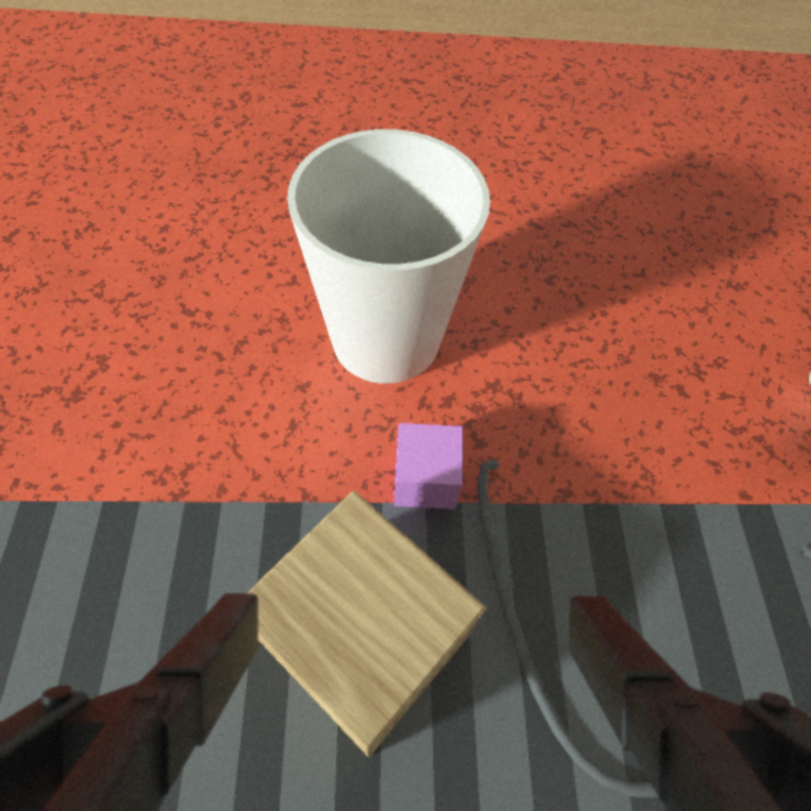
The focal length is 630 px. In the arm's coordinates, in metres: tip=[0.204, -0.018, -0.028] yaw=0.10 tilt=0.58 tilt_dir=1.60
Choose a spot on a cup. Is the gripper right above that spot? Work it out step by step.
Cup: pixel (387, 222)
Spot straight below the gripper: (403, 663)
Offset right in the picture ≈ -0.012 m
Offset up in the picture ≈ 0.210 m
Picture right, in the arm's axes = (cos(yaw), sin(yaw)) = (cos(0.10), sin(0.10)) = (0.995, 0.100)
Picture up, in the arm's axes = (-sin(yaw), cos(yaw)) = (-0.100, 0.995)
Move = offset right * picture right + offset up * picture up = -0.012 * (0.995, 0.100) + 0.210 * (-0.100, 0.995) = (-0.033, 0.208) m
New position = tip + move = (0.204, -0.018) + (-0.033, 0.208) = (0.171, 0.190) m
Distance to move = sqrt((-0.033)^2 + 0.208^2) = 0.211 m
Lined up (within 0.02 m)? 0.211 >= 0.02, so no
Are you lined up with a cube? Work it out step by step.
Cube: pixel (429, 465)
Spot straight below the gripper: (403, 663)
Offset right in the picture ≈ 0.011 m
Offset up in the picture ≈ 0.086 m
Picture right, in the arm's axes = (cos(yaw), sin(yaw)) = (cos(0.10), sin(0.10)) = (0.995, 0.100)
Picture up, in the arm's axes = (-sin(yaw), cos(yaw)) = (-0.100, 0.995)
Move = offset right * picture right + offset up * picture up = 0.011 * (0.995, 0.100) + 0.086 * (-0.100, 0.995) = (0.002, 0.087) m
New position = tip + move = (0.204, -0.018) + (0.002, 0.087) = (0.206, 0.069) m
Distance to move = sqrt(0.002^2 + 0.087^2) = 0.087 m
Lined up (within 0.02 m)? 0.087 >= 0.02, so no
